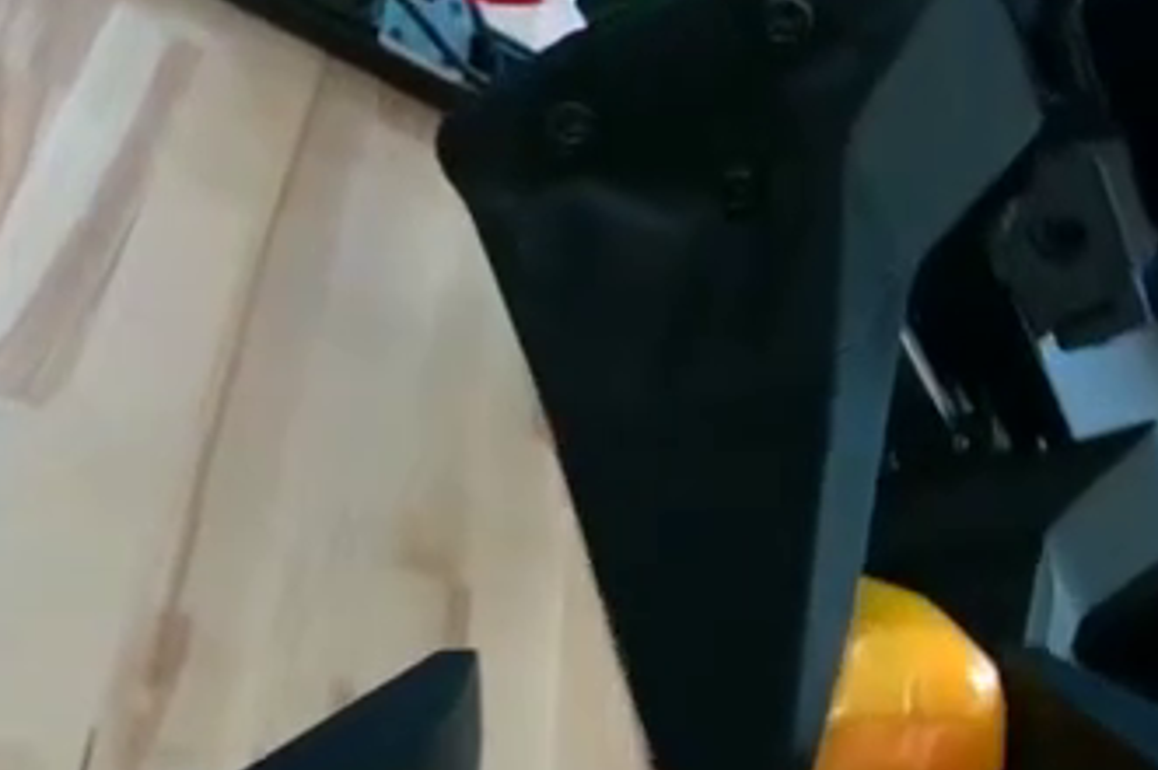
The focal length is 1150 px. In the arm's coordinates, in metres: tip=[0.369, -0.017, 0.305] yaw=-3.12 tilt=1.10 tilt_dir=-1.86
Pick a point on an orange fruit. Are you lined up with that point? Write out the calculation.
Orange fruit: at (862, 768)
Spot straight below the gripper: (764, 709)
Gap right in the image ≈ -0.003 m
Gap up in the image ≈ -0.014 m
Image right, in the arm's axes = (cos(yaw), sin(yaw)) = (cos(-3.12), sin(-3.12)) = (-1.000, -0.022)
Image up, in the arm's axes = (-sin(yaw), cos(yaw)) = (0.022, -1.000)
Move = gap right · image right + gap up · image up = -0.003 · (-1.000, -0.022) + (-0.014) · (0.022, -1.000) = (0.003, 0.014) m
Target = tip + move = (0.369, -0.017) + (0.003, 0.014) = (0.372, -0.003) m
Distance to move = √(0.003² + 0.014²) = 0.014 m
Lined up (within 0.02 m)? 0.014 < 0.02, so yes
